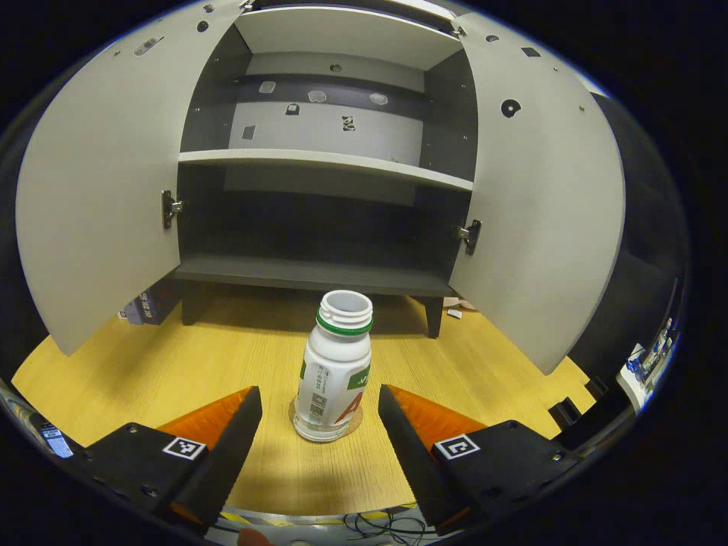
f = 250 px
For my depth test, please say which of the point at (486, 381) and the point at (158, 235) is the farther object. The farther one is the point at (486, 381).
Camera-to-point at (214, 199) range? 16.2 inches.
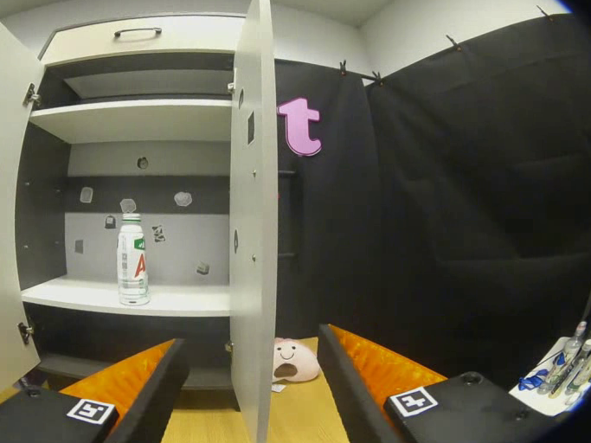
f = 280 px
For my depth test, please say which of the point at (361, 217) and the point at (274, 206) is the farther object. The farther one is the point at (361, 217).
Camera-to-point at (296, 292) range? 42.0 inches.
